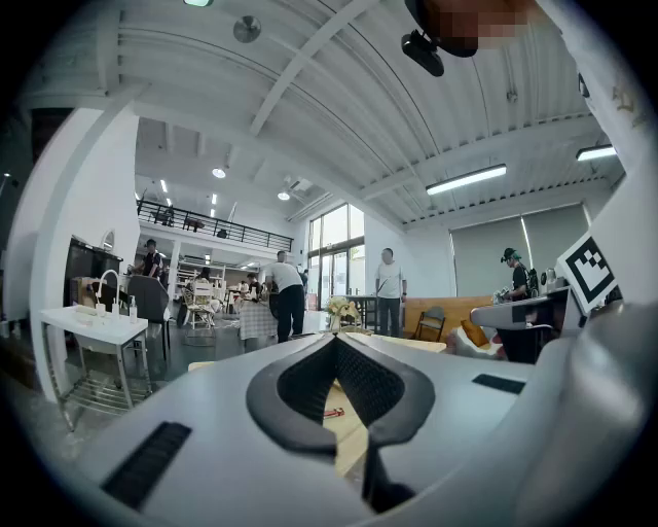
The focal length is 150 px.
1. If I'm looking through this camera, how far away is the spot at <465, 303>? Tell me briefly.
It's roughly 249 cm from the lens.
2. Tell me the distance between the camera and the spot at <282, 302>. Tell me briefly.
The camera is 186 cm from the spot at <282, 302>.
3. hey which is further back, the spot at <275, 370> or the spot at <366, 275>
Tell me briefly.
Looks like the spot at <366, 275>.
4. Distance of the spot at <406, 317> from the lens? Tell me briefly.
Close to 327 cm.
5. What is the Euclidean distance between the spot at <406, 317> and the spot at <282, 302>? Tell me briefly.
About 287 cm, straight-line.
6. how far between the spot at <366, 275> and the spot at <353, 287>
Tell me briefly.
I get 80 cm.
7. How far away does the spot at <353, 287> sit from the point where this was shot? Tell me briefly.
497 cm or so.
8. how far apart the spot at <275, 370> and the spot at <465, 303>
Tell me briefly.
374 cm
